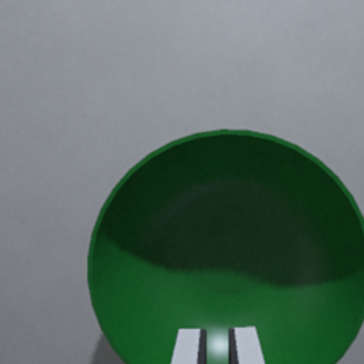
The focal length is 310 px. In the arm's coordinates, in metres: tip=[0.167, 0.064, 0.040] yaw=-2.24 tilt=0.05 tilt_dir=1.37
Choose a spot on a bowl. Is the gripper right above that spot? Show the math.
Bowl: at (231, 259)
Going straight down, the gripper lands at: (224, 246)
Offset right in the image ≈ 0.006 m
Offset up in the image ≈ -0.011 m
Image right, in the arm's axes = (cos(yaw), sin(yaw)) = (cos(-2.24), sin(-2.24)) = (-0.620, -0.784)
Image up, in the arm's axes = (-sin(yaw), cos(yaw)) = (0.784, -0.620)
Move = offset right · image right + offset up · image up = 0.006 · (-0.620, -0.784) + (-0.011) · (0.784, -0.620) = (-0.012, 0.002) m
Target = tip + move = (0.167, 0.064) + (-0.012, 0.002) = (0.155, 0.066) m
Length of the move = √((-0.012)² + 0.002²) = 0.012 m
Lined up (within 0.02 m)? 0.012 < 0.02, so yes
